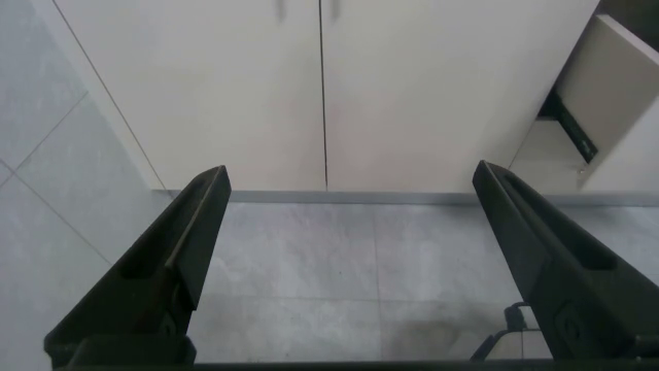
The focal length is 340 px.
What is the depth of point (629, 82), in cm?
46.8
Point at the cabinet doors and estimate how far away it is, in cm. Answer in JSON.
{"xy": [413, 83], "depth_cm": 61.1}
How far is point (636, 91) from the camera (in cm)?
45.8
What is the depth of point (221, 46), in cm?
56.3
